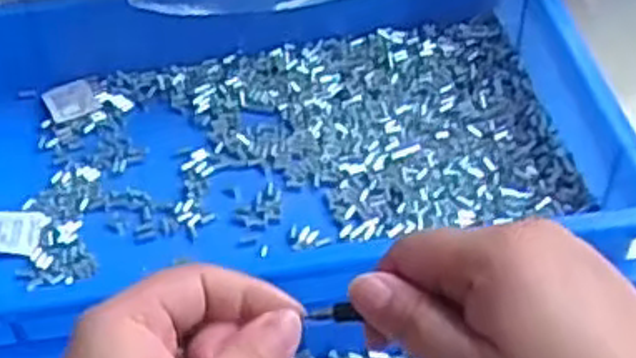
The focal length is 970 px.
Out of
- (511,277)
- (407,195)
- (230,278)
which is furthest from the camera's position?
(407,195)

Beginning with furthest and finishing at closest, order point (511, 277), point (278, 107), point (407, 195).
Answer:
point (278, 107) → point (407, 195) → point (511, 277)

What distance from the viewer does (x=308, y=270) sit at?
503 millimetres

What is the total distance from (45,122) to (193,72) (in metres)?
0.099

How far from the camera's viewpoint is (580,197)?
50.9cm

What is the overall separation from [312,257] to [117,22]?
227mm

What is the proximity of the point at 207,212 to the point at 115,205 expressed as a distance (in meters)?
0.054

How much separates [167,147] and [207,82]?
0.201ft

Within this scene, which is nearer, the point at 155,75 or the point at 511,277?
the point at 511,277

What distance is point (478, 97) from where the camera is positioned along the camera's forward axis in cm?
58.5

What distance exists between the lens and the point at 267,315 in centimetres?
32.5

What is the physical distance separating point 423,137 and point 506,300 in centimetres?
27.8

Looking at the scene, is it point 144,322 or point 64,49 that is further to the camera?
point 64,49

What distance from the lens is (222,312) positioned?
327mm

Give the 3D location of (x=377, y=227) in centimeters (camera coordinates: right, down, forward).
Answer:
(3.1, 2.6, 51.7)

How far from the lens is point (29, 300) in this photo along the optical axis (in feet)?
1.607

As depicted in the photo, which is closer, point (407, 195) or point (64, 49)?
point (407, 195)

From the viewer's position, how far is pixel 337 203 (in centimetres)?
53.5

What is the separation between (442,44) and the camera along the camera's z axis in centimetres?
62.7

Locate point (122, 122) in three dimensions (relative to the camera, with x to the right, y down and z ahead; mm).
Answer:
(-120, -35, 591)

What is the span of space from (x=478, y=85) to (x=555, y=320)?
32.1 cm

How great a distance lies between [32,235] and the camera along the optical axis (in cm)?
52.4

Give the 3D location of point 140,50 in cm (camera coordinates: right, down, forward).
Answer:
(-11.6, -8.3, 63.0)
